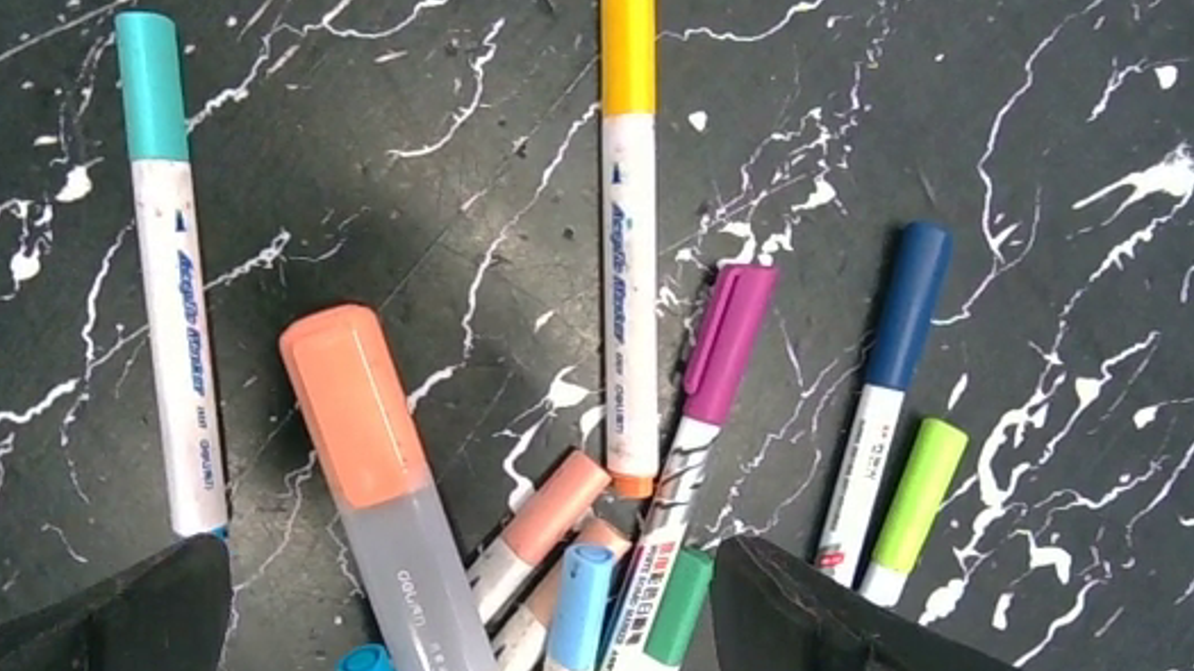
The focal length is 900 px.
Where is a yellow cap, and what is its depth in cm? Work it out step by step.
Location: (631, 37)
Edges: (599, 44), (656, 44)
Apparent size = 656 - 599 = 57 px
True size ~ 1.3 cm
Distance from the camera = focal length * true size / apparent size = 900 * 1.3 / 57 = 20.5 cm
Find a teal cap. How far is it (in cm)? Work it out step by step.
Location: (146, 67)
Edges: (144, 12), (159, 160)
Apparent size = sqrt((159 - 144)**2 + (160 - 12)**2) = 149 px
True size ~ 3.0 cm
Distance from the camera = focal length * true size / apparent size = 900 * 3.0 / 149 = 18.1 cm
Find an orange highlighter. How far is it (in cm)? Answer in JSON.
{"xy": [392, 535], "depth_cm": 20.7}
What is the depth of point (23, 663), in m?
0.088
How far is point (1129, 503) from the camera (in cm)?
25.7
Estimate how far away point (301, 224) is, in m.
0.210
